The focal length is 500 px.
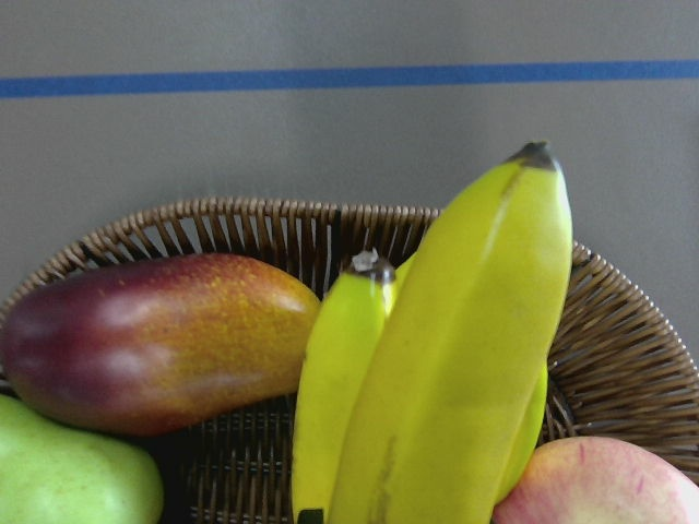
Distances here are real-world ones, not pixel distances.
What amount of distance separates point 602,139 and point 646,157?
0.082 feet

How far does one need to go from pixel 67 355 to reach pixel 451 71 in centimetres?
21.7

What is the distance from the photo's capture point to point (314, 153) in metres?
0.25

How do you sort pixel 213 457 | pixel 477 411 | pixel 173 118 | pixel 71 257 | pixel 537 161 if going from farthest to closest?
1. pixel 173 118
2. pixel 213 457
3. pixel 71 257
4. pixel 537 161
5. pixel 477 411

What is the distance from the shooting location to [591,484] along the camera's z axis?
168 millimetres

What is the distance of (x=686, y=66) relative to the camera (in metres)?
0.27

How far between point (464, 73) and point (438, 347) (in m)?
0.20

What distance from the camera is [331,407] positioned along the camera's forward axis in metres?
0.14

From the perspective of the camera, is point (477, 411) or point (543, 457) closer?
point (477, 411)

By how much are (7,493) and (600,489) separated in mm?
191

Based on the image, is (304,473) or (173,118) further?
(173,118)

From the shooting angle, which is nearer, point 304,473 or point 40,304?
point 304,473

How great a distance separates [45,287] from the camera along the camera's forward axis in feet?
0.60

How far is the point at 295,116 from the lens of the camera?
0.25m

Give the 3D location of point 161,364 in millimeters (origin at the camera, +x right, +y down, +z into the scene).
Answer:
(-63, 35, 169)

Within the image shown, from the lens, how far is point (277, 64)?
255 millimetres

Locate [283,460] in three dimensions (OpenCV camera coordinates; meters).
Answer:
(-0.030, 0.091, 0.229)

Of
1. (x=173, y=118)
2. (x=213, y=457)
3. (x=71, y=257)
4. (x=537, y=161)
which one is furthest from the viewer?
(x=173, y=118)

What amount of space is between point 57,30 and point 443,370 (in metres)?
0.26

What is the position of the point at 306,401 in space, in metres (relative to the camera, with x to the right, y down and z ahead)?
(-0.012, 0.040, 0.141)

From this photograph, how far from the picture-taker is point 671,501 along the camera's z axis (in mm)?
166

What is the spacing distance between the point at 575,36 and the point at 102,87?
0.24 meters

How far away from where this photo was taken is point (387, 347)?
11.0 cm
